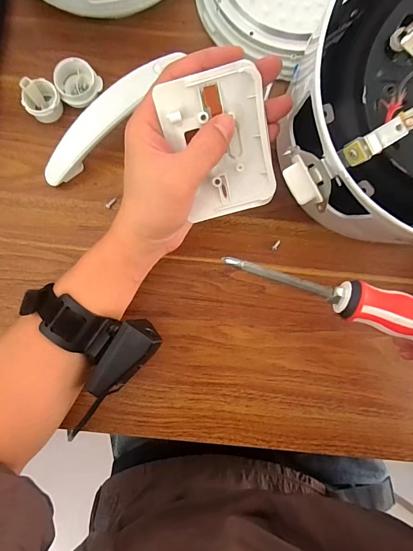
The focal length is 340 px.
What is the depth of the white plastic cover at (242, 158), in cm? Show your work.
Edges: (202, 72), (243, 210)
Actual span: about 10.6 cm
Span in pixels = sqrt((243 - 202)^2 + (210 - 72)^2) = 144 px
Distance = focal length * actual span / span in pixels = 340 * 10.6 / 144 = 25.0 cm
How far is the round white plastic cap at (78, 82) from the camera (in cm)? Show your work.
Edges: (58, 62), (92, 101)
Actual span: about 5.1 cm
Span in pixels = sqrt((92 - 58)^2 + (101 - 62)^2) = 52 px
Distance = focal length * actual span / span in pixels = 340 * 5.1 / 52 = 33.3 cm
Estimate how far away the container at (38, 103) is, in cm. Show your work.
Edges: (42, 78), (43, 123)
Actual span: about 4.4 cm
Span in pixels = sqrt((43 - 42)^2 + (123 - 78)^2) = 45 px
Distance = focal length * actual span / span in pixels = 340 * 4.4 / 45 = 33.2 cm
